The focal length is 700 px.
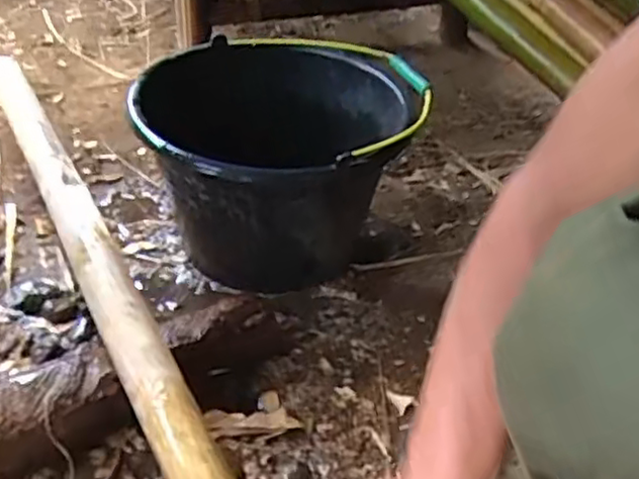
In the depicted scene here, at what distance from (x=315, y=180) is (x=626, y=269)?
0.425 metres

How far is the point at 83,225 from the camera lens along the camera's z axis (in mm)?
667

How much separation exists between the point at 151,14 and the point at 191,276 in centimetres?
76.9

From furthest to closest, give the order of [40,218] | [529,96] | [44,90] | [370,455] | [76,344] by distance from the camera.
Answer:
[529,96] > [44,90] > [40,218] > [76,344] > [370,455]

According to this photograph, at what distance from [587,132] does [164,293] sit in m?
0.496

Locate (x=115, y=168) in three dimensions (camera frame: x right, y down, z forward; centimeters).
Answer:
(-26.3, -9.2, 91.2)

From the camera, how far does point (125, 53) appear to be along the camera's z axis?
120.0 cm

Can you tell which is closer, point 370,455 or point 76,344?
point 370,455

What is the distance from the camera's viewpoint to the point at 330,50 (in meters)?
0.797

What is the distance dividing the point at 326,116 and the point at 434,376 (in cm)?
42.8

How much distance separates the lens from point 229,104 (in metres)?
0.772

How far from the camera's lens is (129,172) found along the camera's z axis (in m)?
0.912

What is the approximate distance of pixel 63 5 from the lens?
4.376 feet

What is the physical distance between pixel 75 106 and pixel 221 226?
48.3cm

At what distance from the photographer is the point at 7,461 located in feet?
1.718

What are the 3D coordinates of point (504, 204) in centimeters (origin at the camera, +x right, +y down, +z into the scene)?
(11.3, -2.1, 43.2)

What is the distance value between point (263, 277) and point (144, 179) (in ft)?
0.887

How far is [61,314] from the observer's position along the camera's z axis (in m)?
0.696

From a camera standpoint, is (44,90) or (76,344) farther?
(44,90)

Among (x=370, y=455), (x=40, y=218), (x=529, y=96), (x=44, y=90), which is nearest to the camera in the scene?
(x=370, y=455)

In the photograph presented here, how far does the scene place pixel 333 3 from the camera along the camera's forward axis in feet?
4.101

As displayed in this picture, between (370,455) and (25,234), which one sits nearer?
(370,455)

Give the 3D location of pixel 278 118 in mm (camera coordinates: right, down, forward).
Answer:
(-45, -134, 783)
